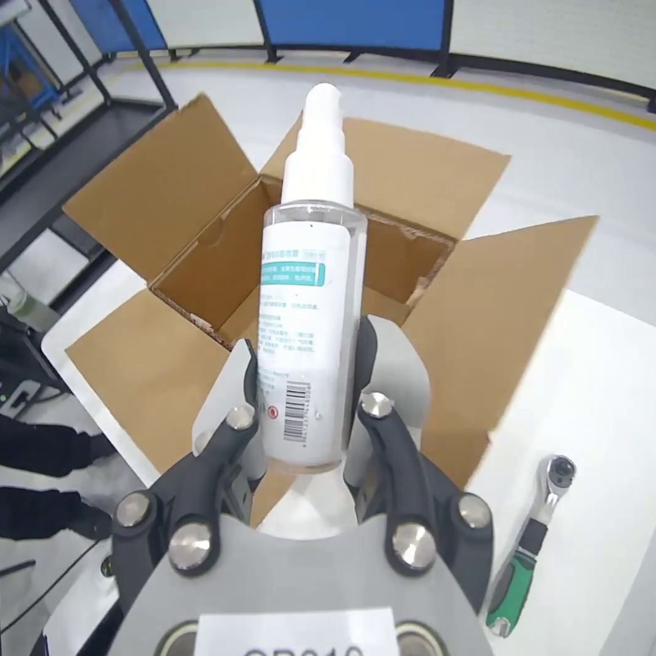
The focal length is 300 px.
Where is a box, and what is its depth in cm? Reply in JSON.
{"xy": [180, 205], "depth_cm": 39.0}
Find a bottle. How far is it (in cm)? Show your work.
Position in the image: (313, 235)
Opposite edges: (261, 275), (362, 281)
Size in the image = √((362 - 261)² + (281 - 275)²) = 101 px
Physical size ≈ 3.5 cm
Distance = focal length × physical size / size in the image = 300 × 3.5 / 101 = 10.4 cm
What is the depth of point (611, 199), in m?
1.24
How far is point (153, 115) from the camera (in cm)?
69.1
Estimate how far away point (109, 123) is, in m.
0.72
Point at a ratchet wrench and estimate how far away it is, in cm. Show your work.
Position in the image: (556, 474)
Opposite edges: (497, 635), (562, 455)
Size in the image = √((562 - 497)² + (635 - 455)²) = 191 px
Physical size ≈ 19.4 cm
Distance = focal length × physical size / size in the image = 300 × 19.4 / 191 = 30.5 cm
